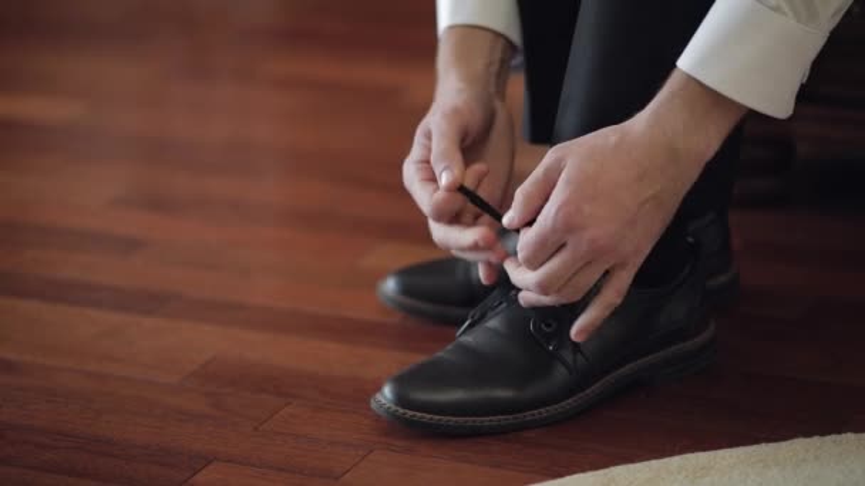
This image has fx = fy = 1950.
The black leather shoe @ (468, 290) is how far from the camera, in meters? Number only. Answer: 1.59
What's the physical length of the black leather shoe @ (468, 290), in meters? Number only. Answer: 0.29
